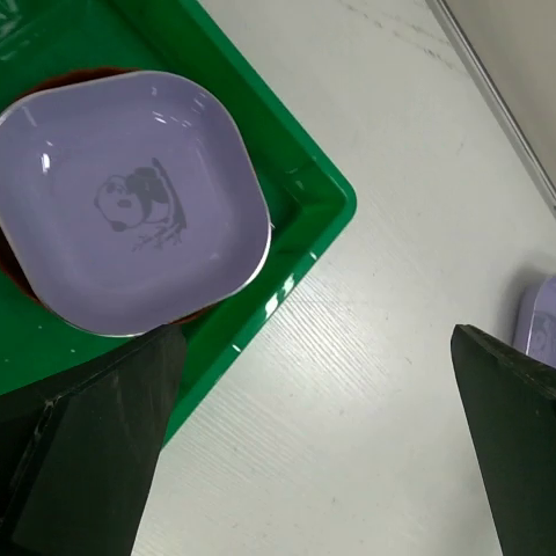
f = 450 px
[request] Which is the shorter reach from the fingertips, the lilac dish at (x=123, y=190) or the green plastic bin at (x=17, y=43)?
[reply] lilac dish
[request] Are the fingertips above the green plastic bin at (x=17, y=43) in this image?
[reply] no
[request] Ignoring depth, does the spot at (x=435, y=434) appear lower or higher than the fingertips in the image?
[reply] lower
